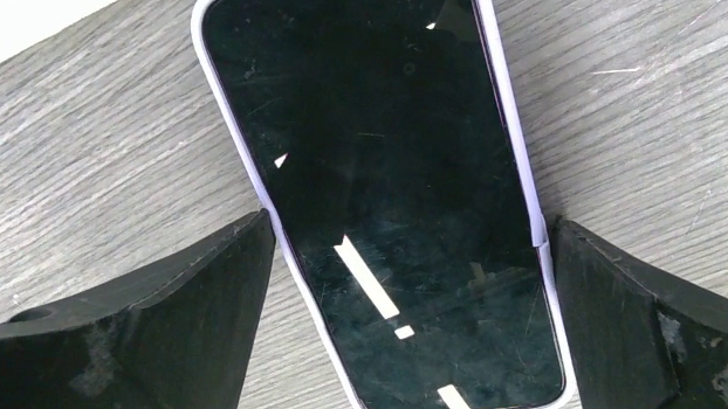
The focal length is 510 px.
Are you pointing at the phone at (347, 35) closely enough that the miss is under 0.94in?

No

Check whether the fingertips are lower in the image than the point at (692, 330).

No

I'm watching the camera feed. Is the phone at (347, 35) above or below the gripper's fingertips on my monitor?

Above

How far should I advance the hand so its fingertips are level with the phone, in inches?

1.0in

